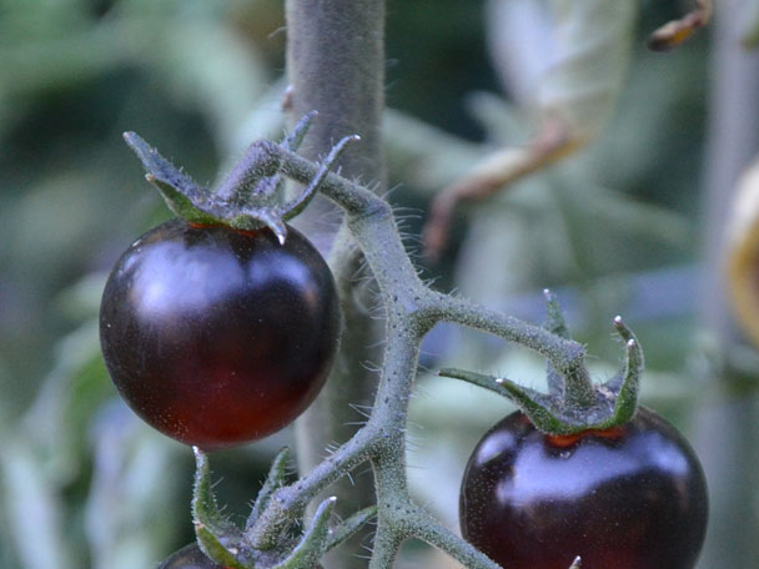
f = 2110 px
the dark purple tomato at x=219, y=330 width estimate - 28 mm
